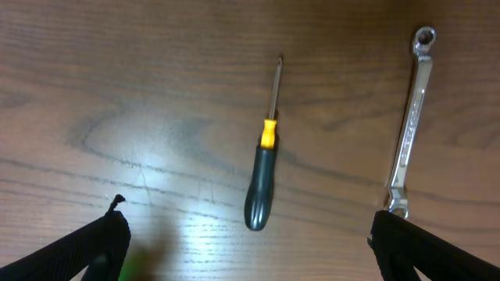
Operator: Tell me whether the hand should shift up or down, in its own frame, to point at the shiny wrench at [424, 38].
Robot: up
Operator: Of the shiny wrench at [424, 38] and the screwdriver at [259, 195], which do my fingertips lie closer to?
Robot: screwdriver
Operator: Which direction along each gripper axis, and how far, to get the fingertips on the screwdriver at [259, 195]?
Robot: right: 1.0 cm; down: 6.3 cm; forward: 10.7 cm
